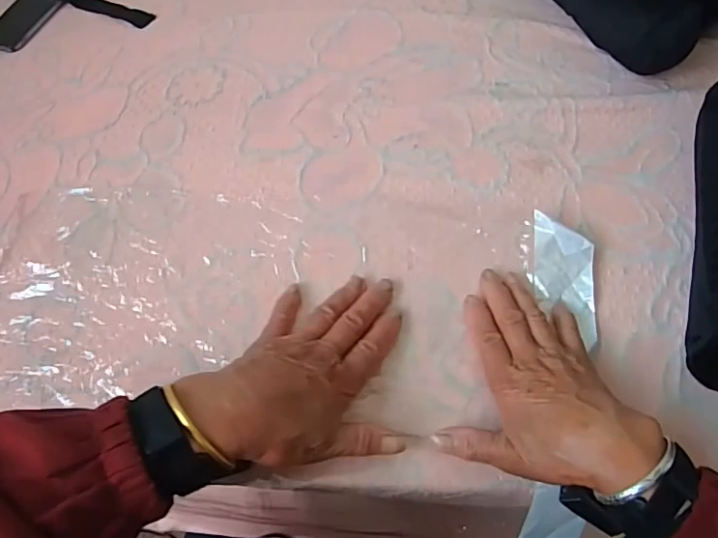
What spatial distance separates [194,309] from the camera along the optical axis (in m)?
0.42

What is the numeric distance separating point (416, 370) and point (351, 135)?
0.22m

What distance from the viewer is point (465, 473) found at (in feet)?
1.22

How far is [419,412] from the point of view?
1.290 ft

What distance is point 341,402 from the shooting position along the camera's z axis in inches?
14.15

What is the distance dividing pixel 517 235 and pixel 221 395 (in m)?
0.27

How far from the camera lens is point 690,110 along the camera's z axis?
1.757 feet

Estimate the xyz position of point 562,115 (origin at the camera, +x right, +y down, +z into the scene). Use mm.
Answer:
(195, -145, 522)

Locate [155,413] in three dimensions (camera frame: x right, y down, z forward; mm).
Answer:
(-105, 76, 291)

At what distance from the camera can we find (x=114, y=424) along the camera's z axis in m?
0.28

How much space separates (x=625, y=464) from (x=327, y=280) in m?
0.24

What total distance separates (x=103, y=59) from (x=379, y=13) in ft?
0.95

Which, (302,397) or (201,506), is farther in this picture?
(201,506)

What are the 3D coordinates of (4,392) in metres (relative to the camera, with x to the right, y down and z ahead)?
(-0.263, 0.089, 0.379)

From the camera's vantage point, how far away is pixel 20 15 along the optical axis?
0.59m

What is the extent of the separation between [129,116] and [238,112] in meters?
0.10

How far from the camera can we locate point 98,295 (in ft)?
1.38

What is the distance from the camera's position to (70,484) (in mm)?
251

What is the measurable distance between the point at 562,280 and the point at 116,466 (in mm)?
340
